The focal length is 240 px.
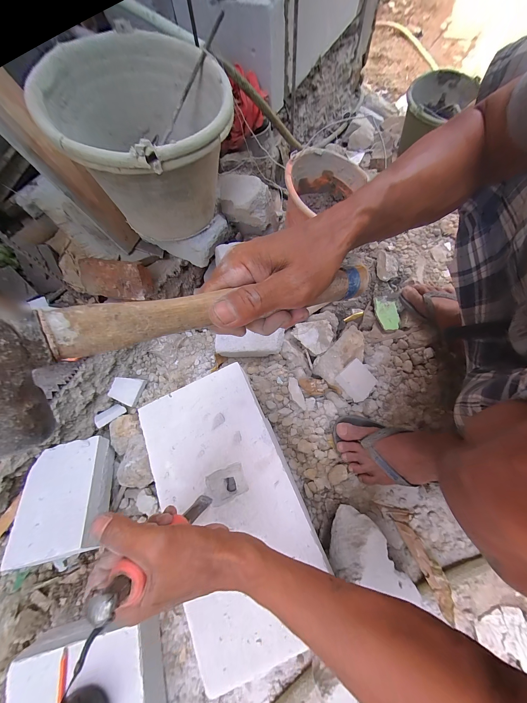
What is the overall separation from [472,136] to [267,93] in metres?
0.638

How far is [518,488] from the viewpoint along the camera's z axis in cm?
12.9

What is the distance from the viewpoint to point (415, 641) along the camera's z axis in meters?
0.199

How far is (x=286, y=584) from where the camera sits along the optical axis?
0.716 ft

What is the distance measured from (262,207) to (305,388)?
1.437 ft

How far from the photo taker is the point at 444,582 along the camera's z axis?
1.383 ft

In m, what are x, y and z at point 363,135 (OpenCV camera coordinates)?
(0.417, -0.902, 1.017)

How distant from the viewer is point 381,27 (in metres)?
1.560

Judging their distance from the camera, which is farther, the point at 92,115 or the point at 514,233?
the point at 92,115

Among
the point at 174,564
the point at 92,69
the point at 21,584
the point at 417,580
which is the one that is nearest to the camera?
the point at 174,564

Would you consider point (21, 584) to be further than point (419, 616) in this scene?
Yes

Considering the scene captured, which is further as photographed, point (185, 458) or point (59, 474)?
point (59, 474)

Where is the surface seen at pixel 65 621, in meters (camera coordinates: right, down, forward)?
(-0.361, 0.492, 0.444)

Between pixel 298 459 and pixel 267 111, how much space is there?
89.1 cm

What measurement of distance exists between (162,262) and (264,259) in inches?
20.72

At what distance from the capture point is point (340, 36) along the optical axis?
85.9cm

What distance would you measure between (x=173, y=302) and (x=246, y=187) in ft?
1.681

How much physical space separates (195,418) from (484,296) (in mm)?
501

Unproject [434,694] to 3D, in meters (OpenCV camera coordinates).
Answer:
(0.123, 0.247, 0.176)

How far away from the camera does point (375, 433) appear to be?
0.487 metres

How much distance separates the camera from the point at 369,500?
0.493 m

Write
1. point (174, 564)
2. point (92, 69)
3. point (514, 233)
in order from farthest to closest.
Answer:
point (92, 69), point (514, 233), point (174, 564)

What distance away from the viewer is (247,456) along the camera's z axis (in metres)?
0.390
